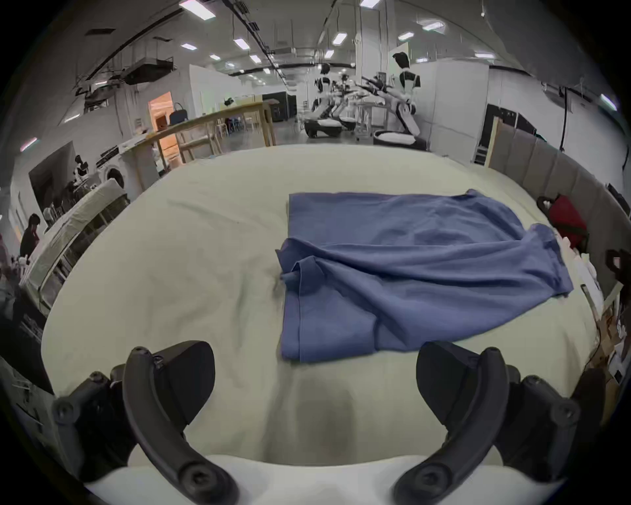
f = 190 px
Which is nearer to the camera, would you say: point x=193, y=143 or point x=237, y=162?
point x=237, y=162

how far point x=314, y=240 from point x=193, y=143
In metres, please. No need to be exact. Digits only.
2.9

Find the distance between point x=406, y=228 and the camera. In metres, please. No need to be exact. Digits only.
0.3

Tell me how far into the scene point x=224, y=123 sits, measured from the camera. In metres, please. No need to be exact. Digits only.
4.6

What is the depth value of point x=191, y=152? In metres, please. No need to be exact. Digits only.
2.3

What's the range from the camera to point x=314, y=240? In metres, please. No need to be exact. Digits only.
0.3

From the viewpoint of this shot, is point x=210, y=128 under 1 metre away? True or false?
False.

